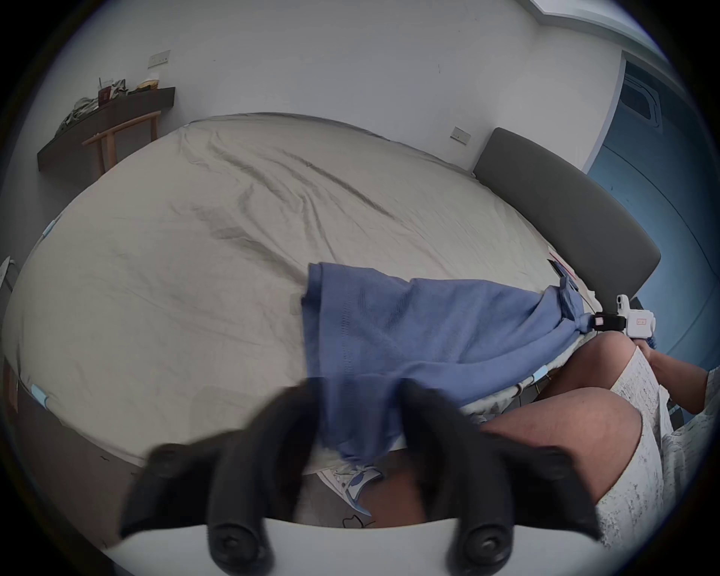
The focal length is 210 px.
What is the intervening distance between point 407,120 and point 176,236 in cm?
151.3

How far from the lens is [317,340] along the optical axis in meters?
0.158

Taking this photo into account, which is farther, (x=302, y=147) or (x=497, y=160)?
(x=497, y=160)

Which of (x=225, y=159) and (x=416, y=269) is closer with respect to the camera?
(x=416, y=269)

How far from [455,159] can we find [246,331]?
1831 millimetres

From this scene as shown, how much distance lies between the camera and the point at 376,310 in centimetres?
17.4

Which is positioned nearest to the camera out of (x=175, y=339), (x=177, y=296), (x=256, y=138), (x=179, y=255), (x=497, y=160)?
(x=175, y=339)

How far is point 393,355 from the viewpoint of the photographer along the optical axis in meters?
0.153

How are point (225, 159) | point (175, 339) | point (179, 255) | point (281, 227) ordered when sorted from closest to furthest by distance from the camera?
point (175, 339), point (179, 255), point (281, 227), point (225, 159)

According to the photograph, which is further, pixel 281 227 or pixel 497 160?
pixel 497 160

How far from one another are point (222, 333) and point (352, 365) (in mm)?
104

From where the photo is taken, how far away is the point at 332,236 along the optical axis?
25.9 cm

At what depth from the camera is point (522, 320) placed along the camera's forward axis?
0.778 feet

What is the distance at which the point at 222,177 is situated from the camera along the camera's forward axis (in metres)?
0.294

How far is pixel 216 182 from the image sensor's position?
10.94 inches

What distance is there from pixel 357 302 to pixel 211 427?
14.3 centimetres

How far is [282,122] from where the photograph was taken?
2.540 feet

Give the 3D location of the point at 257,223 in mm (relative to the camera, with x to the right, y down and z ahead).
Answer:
(-125, -80, 235)

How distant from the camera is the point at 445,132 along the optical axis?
1.199m

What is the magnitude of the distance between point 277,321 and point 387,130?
1.489 metres

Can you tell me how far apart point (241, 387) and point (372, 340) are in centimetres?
10.1

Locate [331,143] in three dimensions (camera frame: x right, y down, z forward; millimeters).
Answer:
(-102, -516, 639)

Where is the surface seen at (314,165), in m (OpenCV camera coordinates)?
(-0.104, -0.277, 0.422)
